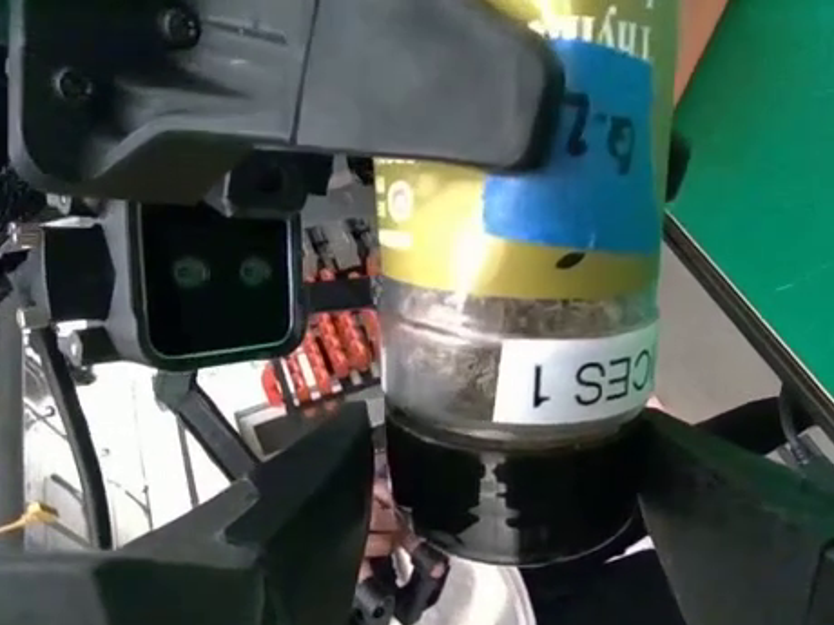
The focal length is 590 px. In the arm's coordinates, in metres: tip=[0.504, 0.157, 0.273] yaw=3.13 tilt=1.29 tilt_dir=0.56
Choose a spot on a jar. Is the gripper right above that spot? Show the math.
Jar: pixel (519, 272)
Spot straight below the gripper: right of the image
Error right in the image ≈ 0.000 m
Error up in the image ≈ 0.042 m
Image right, in the arm's axes = (cos(yaw), sin(yaw)) = (cos(3.13), sin(3.13)) = (-1.000, 0.012)
Image up, in the arm's axes = (-sin(yaw), cos(yaw)) = (-0.012, -1.000)
Move = error right × image right + error up × image up = 0.000 × (-1.000, 0.012) + 0.042 × (-0.012, -1.000) = (-0.001, -0.042) m
Goal = tip + move = (0.504, 0.157) + (-0.001, -0.042) = (0.503, 0.115) m
Length of the move = √((-0.001)² + (-0.042)²) = 0.042 m
Lined up (within 0.02 m)? 0.042 ≥ 0.02, so no
